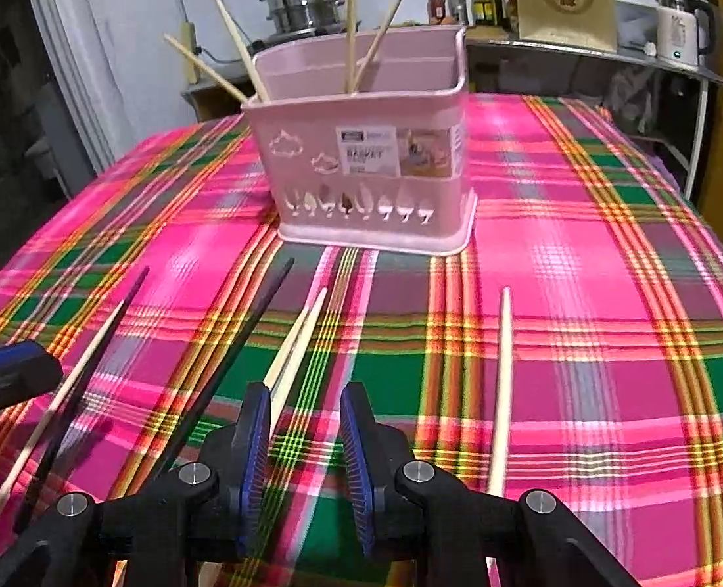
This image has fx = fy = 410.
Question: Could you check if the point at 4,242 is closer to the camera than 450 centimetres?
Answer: yes

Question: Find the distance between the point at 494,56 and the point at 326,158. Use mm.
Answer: About 1337 millimetres apart.

